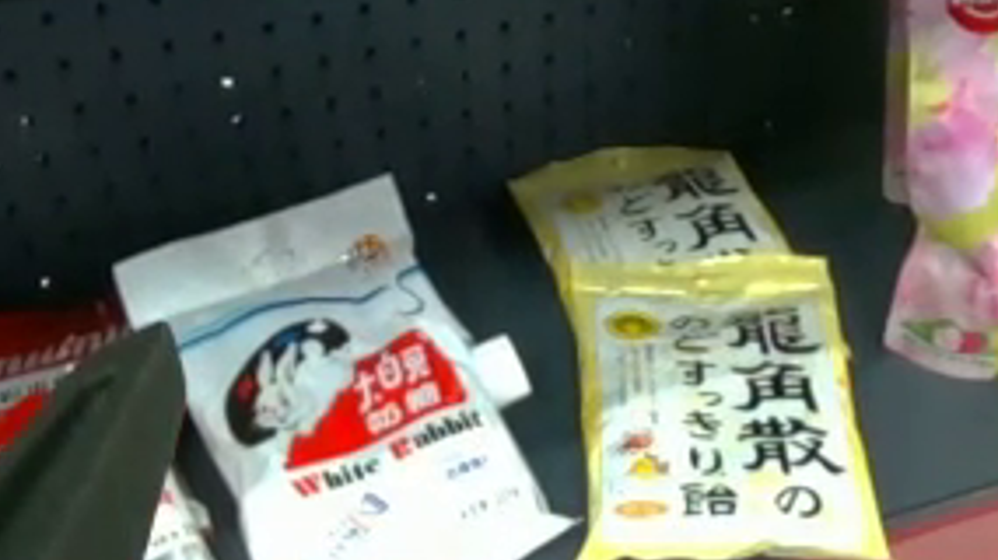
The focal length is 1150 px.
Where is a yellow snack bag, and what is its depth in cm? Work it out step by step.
Location: (730, 474)
Endpoints: (587, 422), (853, 406)
Span in pixels = sqrt((853 - 587)^2 + (422 - 406)^2) = 266 px
True span ≈ 12.2 cm
Distance from the camera = focal length * true span / span in pixels = 1150 * 12.2 / 266 = 52.7 cm
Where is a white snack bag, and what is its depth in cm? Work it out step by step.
Location: (341, 386)
Endpoints: (221, 467), (475, 350)
Span in pixels = sqrt((475 - 221)^2 + (467 - 350)^2) = 280 px
True span ≈ 12.4 cm
Distance from the camera = focal length * true span / span in pixels = 1150 * 12.4 / 280 = 50.9 cm
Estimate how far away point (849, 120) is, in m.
0.706
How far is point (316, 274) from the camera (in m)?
0.547
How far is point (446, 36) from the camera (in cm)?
58.8
